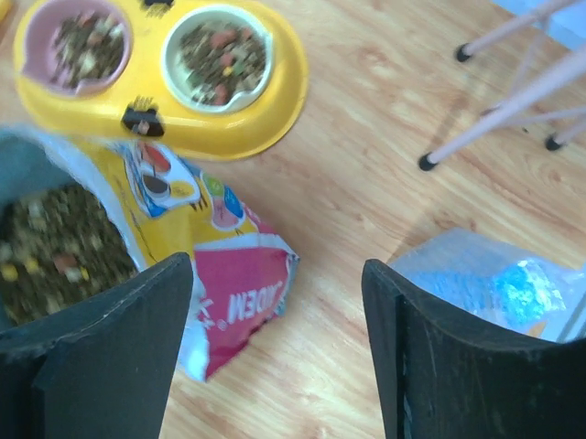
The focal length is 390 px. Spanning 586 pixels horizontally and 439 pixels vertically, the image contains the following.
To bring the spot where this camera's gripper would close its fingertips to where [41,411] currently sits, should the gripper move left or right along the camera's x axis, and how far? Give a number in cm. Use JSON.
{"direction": "left", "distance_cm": 3.3}

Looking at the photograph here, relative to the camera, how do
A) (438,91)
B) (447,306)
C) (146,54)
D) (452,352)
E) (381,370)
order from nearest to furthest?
1. (452,352)
2. (447,306)
3. (381,370)
4. (146,54)
5. (438,91)

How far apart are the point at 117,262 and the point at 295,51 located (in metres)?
0.330

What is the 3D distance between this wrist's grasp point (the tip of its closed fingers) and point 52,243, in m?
0.287

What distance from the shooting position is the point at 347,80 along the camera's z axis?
0.503m

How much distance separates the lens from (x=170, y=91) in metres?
0.452

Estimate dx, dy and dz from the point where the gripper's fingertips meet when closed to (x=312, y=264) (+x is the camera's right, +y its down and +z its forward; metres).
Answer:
(0.031, 0.039, 0.337)

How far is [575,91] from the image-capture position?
0.499 meters

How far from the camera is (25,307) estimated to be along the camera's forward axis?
0.344 metres

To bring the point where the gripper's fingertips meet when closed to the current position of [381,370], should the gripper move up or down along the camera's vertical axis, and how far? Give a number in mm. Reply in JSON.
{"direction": "down", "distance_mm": 28}

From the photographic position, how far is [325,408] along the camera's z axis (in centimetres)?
47.4

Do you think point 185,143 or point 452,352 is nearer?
point 452,352

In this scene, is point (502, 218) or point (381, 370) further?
point (502, 218)

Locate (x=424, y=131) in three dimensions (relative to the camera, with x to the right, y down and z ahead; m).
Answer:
(0.167, -0.112, 0.498)

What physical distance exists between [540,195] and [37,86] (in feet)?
2.058

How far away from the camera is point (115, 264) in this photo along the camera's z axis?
0.359 metres

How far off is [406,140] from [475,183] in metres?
0.102

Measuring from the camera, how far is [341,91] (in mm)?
502

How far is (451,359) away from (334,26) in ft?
1.710

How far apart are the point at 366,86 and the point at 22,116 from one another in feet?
1.462

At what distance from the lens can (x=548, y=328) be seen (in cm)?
49.6

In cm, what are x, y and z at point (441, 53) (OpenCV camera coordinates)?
(19.3, -21.5, 50.5)

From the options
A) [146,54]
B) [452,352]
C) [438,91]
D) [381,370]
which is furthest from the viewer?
[438,91]

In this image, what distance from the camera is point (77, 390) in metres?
0.071

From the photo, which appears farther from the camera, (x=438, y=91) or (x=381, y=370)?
(x=438, y=91)

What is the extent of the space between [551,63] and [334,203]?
337mm

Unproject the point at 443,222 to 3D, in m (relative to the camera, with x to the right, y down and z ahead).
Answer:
(0.188, 0.004, 0.490)
